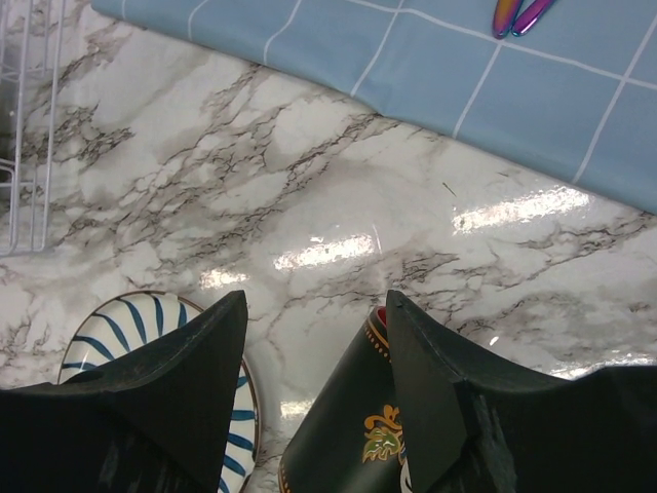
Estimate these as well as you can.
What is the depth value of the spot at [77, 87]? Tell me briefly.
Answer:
Close to 39.7cm.
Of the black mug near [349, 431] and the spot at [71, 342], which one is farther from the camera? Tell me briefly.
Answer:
My answer is the spot at [71, 342].
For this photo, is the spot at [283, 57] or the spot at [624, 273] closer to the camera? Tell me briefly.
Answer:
The spot at [624, 273] is nearer the lens.
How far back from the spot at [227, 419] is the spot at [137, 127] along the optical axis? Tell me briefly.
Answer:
Around 25.3cm, I think.
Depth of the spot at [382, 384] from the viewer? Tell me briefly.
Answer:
The camera is 19.6cm from the spot at [382, 384].
